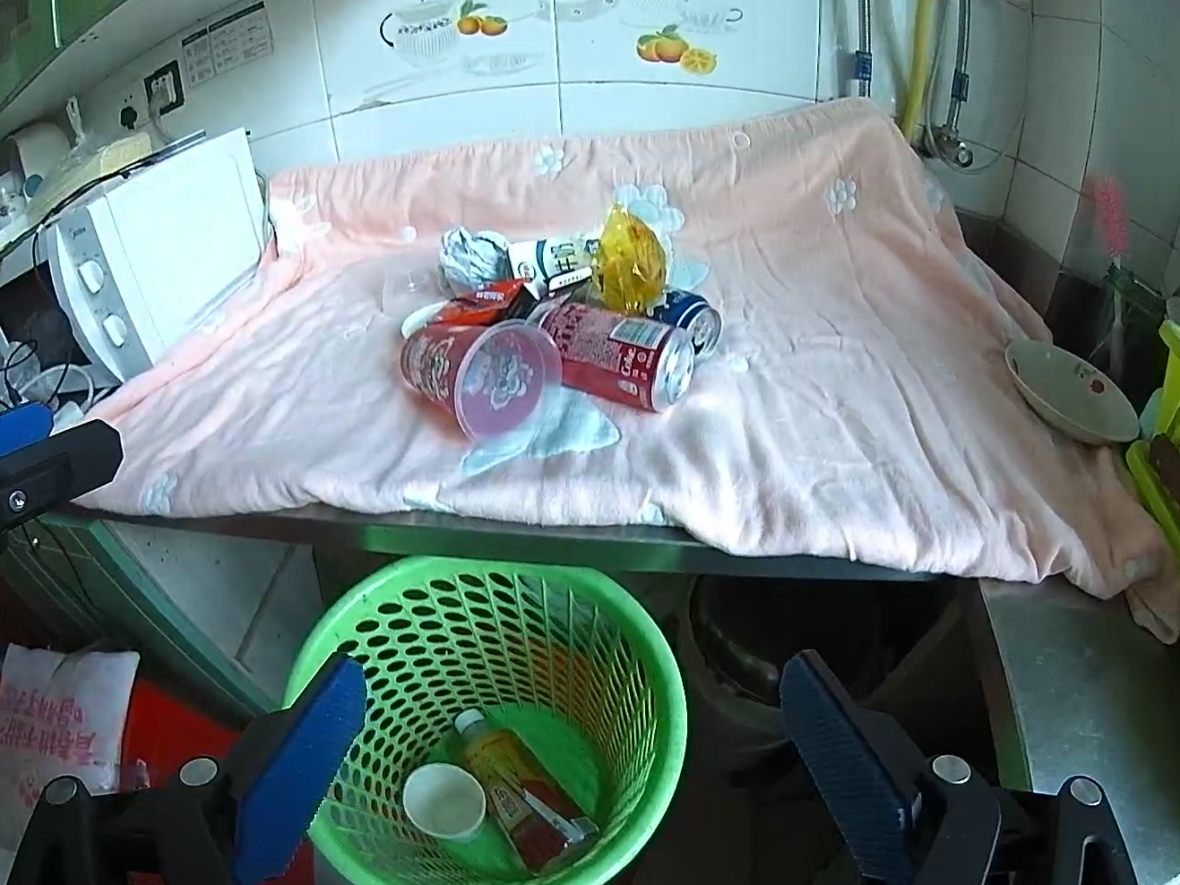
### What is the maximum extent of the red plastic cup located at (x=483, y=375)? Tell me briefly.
0.113 m.

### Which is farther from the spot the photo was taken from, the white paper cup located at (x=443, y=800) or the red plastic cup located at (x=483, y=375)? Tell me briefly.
That would be the white paper cup.

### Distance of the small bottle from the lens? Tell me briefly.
Close to 0.422 m.

